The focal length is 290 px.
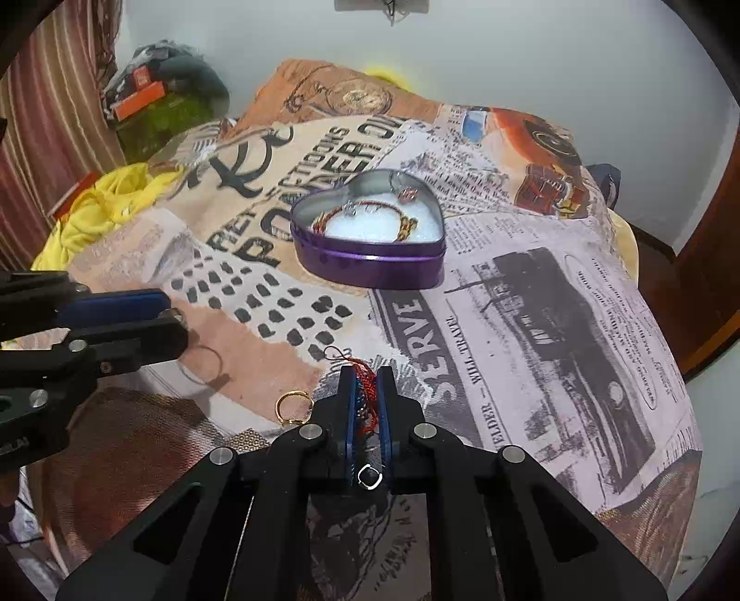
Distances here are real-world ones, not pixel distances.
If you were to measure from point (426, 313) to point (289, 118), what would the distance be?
470 mm

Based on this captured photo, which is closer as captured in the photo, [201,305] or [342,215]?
[201,305]

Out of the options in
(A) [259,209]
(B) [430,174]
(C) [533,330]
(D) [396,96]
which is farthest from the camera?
(D) [396,96]

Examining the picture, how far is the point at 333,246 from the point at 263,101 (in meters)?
0.555

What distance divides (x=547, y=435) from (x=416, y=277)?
0.113m

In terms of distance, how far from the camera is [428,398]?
122 mm

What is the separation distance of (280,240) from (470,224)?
148 mm

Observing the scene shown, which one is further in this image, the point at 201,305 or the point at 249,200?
the point at 249,200

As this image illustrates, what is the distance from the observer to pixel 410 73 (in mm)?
966

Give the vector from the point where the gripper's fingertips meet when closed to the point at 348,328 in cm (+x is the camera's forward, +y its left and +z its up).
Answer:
(2.2, 0.7, 2.5)

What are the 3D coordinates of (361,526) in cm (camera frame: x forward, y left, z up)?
(8.9, 0.0, -8.8)

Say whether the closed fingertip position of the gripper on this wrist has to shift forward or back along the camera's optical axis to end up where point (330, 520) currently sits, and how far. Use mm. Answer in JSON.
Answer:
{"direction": "back", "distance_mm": 39}

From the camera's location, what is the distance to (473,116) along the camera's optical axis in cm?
52.3

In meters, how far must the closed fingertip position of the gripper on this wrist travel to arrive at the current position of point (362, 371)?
0.006

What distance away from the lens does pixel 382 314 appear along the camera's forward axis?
157 millimetres

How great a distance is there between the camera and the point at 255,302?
164 mm

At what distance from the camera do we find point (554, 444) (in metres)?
0.098

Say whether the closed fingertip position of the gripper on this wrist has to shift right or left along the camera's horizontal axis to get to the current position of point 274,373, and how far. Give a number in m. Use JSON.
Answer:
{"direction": "left", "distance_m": 0.044}

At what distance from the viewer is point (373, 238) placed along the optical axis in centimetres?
17.4

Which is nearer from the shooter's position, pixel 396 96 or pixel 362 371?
pixel 362 371

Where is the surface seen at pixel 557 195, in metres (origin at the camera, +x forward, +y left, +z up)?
(0.275, -0.246, 0.137)

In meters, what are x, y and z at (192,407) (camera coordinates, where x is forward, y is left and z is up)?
(0.119, 0.084, -0.051)

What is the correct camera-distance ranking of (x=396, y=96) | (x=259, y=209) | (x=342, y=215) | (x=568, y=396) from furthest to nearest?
(x=396, y=96)
(x=259, y=209)
(x=342, y=215)
(x=568, y=396)

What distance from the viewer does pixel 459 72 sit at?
0.895 metres

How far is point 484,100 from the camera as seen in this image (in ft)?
3.174

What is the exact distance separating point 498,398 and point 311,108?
0.525m

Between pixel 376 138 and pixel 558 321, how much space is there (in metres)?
0.259
